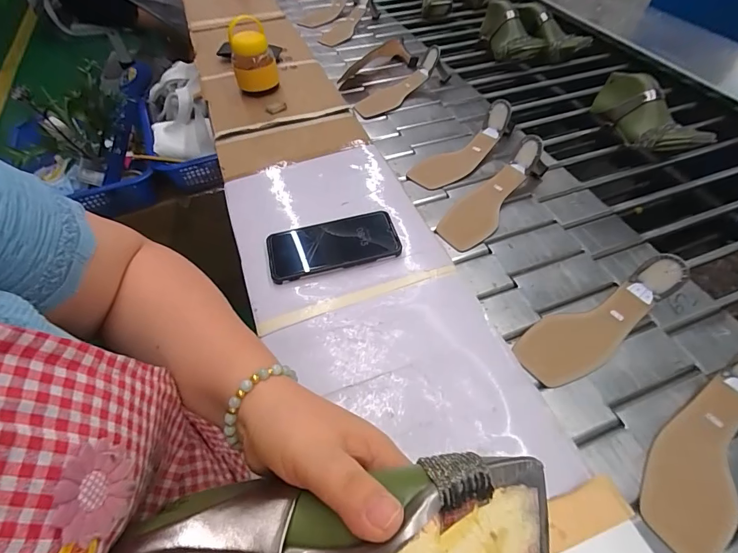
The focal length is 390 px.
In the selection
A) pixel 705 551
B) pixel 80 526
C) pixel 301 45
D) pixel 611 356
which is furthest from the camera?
pixel 301 45

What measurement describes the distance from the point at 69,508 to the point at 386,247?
0.378 metres

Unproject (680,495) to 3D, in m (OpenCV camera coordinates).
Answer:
(0.293, 0.204, 0.371)

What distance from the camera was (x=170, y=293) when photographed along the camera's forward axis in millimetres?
301

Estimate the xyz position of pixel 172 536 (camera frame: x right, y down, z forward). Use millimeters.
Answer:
(-94, 124, 199)

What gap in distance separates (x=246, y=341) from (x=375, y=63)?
2.691 feet

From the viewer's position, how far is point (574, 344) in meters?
0.450

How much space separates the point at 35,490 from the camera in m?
0.163

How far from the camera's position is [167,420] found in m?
0.260

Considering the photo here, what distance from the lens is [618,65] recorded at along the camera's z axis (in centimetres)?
87.1

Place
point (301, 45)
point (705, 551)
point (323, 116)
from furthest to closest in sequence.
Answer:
point (301, 45) > point (323, 116) > point (705, 551)

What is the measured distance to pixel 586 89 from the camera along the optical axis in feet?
2.690

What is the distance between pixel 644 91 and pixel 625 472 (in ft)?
2.097

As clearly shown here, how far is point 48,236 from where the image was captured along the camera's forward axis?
0.750 feet

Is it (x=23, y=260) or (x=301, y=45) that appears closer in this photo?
(x=23, y=260)

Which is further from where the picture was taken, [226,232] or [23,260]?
[226,232]

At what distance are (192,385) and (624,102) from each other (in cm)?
82.9

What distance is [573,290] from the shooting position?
0.513 metres

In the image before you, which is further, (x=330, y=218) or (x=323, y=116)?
(x=323, y=116)

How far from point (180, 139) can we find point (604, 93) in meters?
0.929

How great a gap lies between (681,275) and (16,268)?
1.966ft

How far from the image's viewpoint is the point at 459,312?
0.451m

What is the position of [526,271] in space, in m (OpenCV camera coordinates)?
(0.219, -0.008, 0.534)
